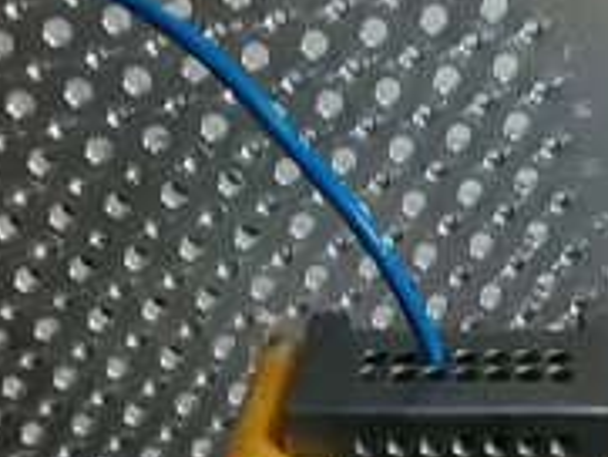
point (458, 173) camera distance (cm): 34
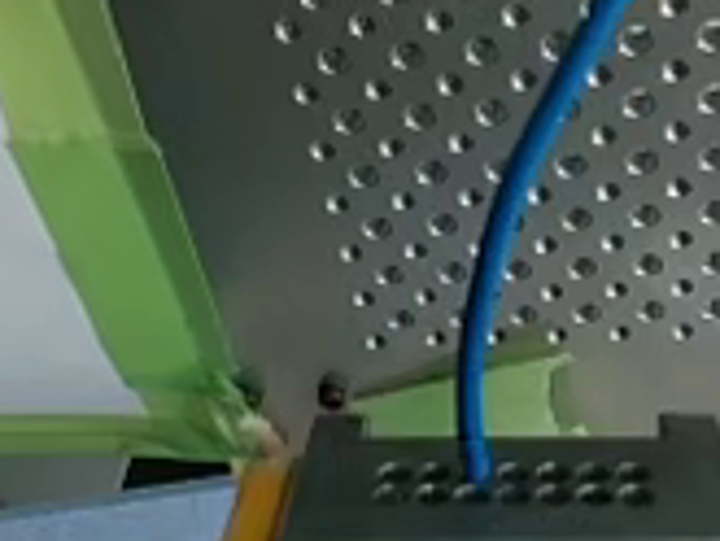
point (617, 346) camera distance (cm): 42
